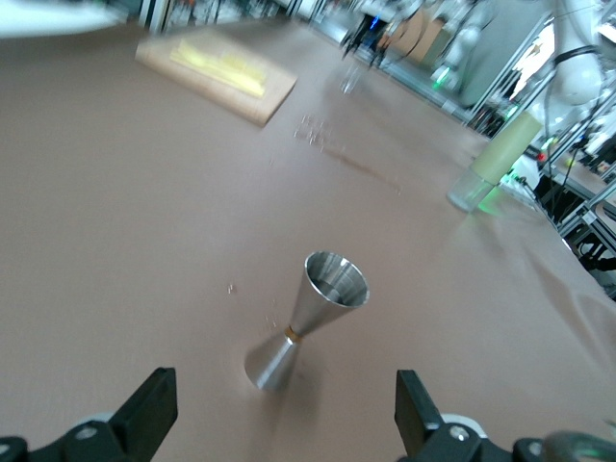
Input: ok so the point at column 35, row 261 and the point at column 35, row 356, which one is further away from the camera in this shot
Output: point at column 35, row 261
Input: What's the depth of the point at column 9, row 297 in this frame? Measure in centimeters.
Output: 24.7
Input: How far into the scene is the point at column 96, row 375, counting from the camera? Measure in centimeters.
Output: 23.8
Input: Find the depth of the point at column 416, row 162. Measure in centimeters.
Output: 95.1
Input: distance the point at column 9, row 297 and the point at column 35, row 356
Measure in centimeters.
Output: 4.9
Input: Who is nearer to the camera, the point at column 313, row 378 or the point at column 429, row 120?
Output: point at column 313, row 378
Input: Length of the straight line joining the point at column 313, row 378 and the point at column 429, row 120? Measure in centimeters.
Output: 137.5
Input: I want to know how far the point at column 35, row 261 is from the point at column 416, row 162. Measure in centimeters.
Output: 85.1
